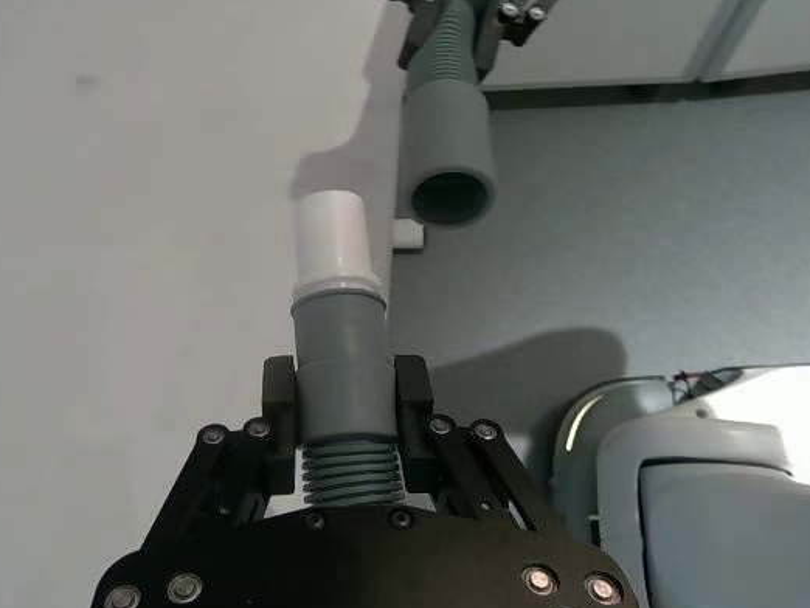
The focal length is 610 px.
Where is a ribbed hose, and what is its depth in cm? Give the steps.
Position in the image: (346, 473)
Edges: (304, 473), (399, 473)
Size in the image = 399 - 304 = 95 px
Physical size ≈ 2.4 cm
Depth = focal length * physical size / size in the image = 610 * 2.4 / 95 = 15.4 cm
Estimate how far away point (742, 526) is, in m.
0.574
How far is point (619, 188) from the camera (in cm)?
113.3
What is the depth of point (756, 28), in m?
1.042
